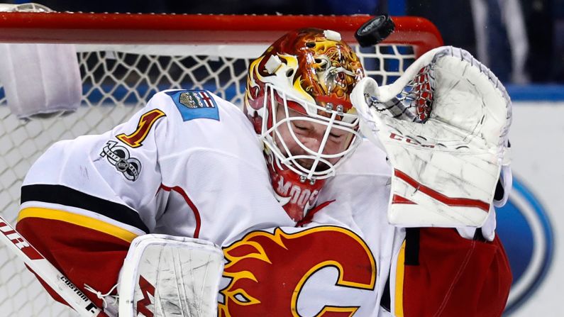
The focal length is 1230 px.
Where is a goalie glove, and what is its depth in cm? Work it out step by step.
Position in the image: (439, 137)
Edge pixels: (430, 51), (448, 225)
Size in pixels = √((448 - 430)² + (225 - 51)²) = 175 px
Physical size ≈ 30.8 cm
Depth = focal length × physical size / size in pixels = 1230 × 30.8 / 175 = 216.5 cm
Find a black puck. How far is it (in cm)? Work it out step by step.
Position in the image: (374, 30)
Edge pixels: (357, 40), (391, 20)
Size in pixels = √((391 - 357)² + (40 - 20)²) = 39 px
Physical size ≈ 7.4 cm
Depth = focal length × physical size / size in pixels = 1230 × 7.4 / 39 = 233.4 cm
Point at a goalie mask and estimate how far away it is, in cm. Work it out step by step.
Position in the image: (303, 112)
Edge pixels: (296, 220), (309, 28)
Size in pixels = √((309 - 296)² + (220 - 28)²) = 192 px
Physical size ≈ 36.4 cm
Depth = focal length × physical size / size in pixels = 1230 × 36.4 / 192 = 233.2 cm
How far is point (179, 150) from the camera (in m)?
2.289
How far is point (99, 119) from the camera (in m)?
2.762
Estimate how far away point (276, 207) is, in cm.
234.7
